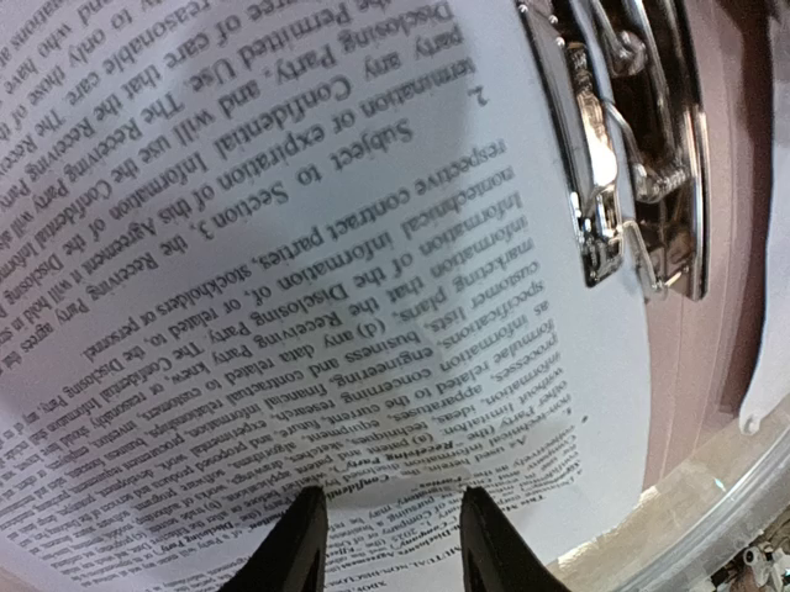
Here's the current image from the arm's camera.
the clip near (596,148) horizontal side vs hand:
right
